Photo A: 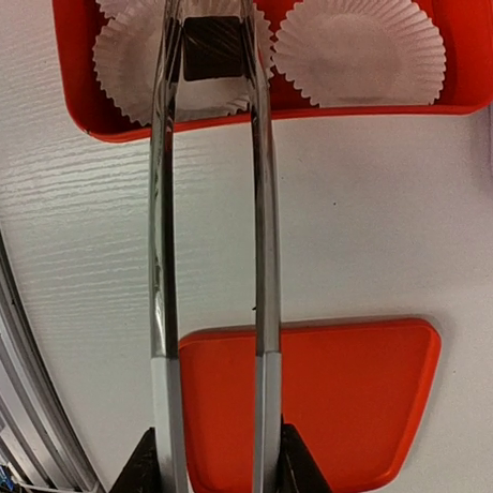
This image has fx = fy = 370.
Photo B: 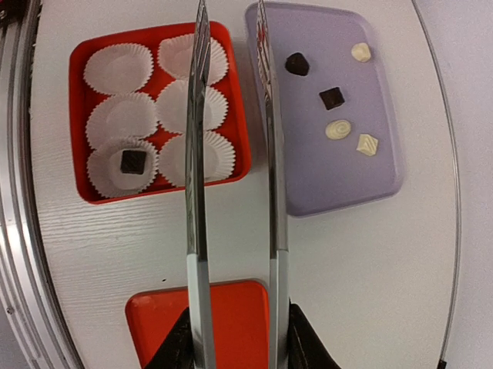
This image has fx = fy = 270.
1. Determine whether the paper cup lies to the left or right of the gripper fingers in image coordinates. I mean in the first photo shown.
right
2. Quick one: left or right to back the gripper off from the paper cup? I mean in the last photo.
right
